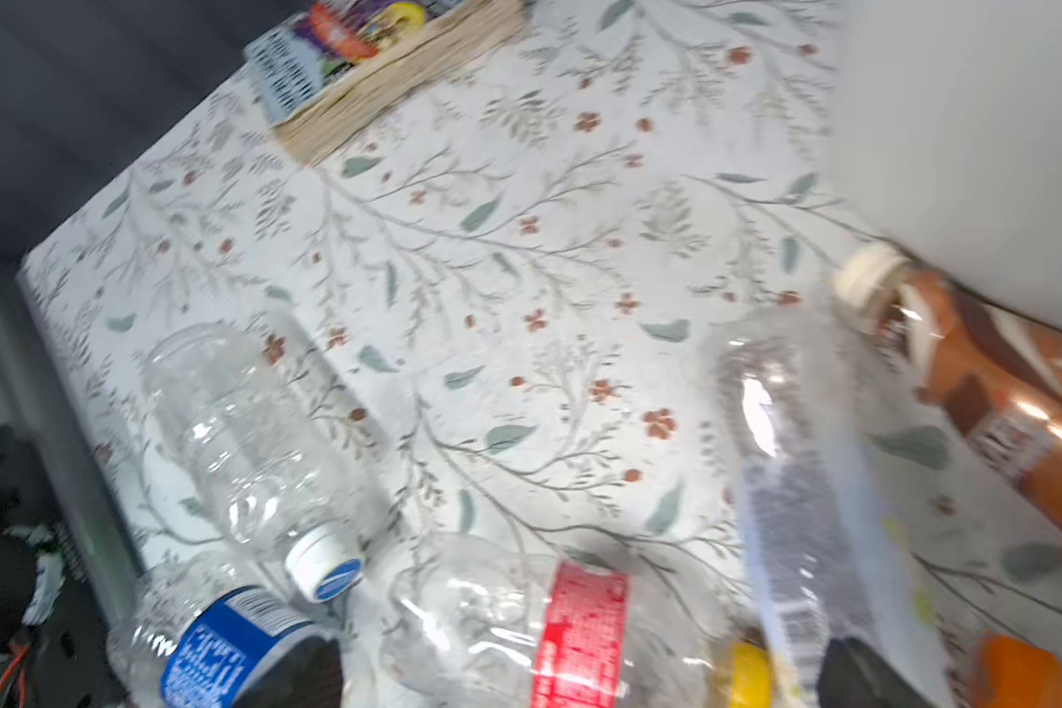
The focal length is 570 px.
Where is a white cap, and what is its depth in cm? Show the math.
Pixel: (325, 569)
Opposite edges: (295, 541), (344, 590)
Apparent size = sqrt((344 - 295)^2 + (590 - 541)^2) = 69 px
Actual size ≈ 3.2 cm
Depth = focal length * actual size / apparent size = 570 * 3.2 / 69 = 26.4 cm
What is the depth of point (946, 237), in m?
0.252
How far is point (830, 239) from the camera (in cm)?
31.4
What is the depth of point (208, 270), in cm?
41.1
